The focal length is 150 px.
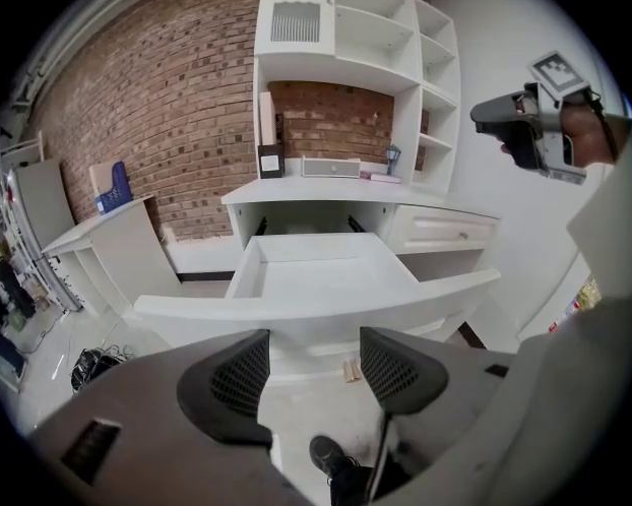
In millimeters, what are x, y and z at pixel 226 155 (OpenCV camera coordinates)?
(-520, -562, 716)

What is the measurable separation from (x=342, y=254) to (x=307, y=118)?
80.2 cm

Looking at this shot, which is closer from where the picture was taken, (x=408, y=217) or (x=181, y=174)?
(x=408, y=217)

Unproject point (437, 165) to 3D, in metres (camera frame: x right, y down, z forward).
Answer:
(0.720, -0.516, 0.688)

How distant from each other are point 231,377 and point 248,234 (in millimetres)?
377

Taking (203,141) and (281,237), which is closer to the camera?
(281,237)

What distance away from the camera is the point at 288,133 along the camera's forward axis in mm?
710

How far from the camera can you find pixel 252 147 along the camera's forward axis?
2.373 ft

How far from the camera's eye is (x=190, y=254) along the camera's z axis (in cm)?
99.2

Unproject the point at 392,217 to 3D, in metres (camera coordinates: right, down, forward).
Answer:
(0.194, -0.088, 0.357)

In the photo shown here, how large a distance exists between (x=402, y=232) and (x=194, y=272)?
1437mm

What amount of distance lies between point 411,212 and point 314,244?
10.26 inches

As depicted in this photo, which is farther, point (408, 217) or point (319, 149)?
point (319, 149)

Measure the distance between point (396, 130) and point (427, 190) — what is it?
0.425 m

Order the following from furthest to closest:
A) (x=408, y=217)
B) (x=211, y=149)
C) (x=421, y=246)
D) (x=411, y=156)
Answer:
1. (x=211, y=149)
2. (x=411, y=156)
3. (x=421, y=246)
4. (x=408, y=217)

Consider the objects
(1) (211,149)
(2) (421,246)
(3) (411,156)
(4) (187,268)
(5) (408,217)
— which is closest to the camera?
(5) (408,217)

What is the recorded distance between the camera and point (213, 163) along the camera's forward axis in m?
0.720

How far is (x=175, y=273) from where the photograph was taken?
102.0cm

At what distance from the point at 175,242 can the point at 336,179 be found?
1236 mm

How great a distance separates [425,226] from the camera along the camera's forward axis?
0.366 meters

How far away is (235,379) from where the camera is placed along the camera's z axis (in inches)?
2.09

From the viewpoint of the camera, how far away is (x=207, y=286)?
1097 mm

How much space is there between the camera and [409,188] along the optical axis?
498 millimetres
